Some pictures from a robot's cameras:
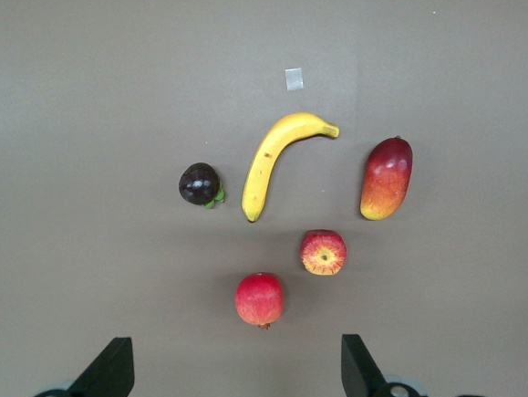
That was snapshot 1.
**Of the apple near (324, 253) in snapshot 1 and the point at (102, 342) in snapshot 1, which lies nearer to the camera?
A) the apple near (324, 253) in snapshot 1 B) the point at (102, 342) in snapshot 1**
A

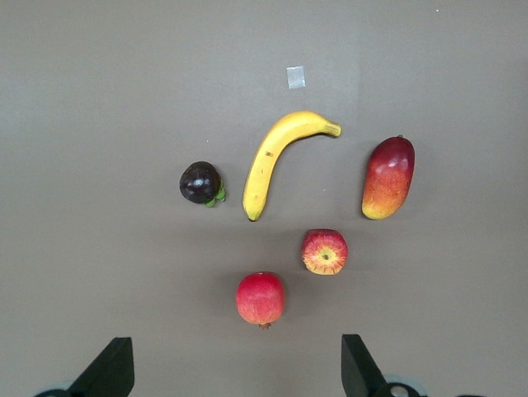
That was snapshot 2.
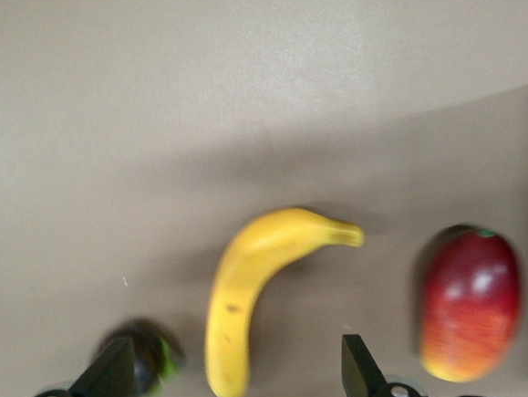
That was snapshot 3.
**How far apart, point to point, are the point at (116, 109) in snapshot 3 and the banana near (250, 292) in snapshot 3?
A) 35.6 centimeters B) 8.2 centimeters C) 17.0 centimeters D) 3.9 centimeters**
C

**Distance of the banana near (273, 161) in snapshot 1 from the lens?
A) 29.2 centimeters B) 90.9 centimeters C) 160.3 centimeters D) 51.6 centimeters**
D

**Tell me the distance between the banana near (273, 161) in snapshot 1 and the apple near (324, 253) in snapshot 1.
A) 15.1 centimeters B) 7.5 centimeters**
A

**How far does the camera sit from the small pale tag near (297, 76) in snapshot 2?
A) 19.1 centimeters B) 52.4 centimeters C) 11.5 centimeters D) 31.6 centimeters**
B

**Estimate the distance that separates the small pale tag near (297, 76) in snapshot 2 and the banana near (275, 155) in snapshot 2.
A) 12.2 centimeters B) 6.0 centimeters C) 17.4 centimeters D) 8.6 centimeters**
A

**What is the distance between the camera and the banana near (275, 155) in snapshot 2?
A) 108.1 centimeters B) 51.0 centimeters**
B

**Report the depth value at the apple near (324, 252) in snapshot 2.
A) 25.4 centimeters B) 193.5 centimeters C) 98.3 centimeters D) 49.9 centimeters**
D

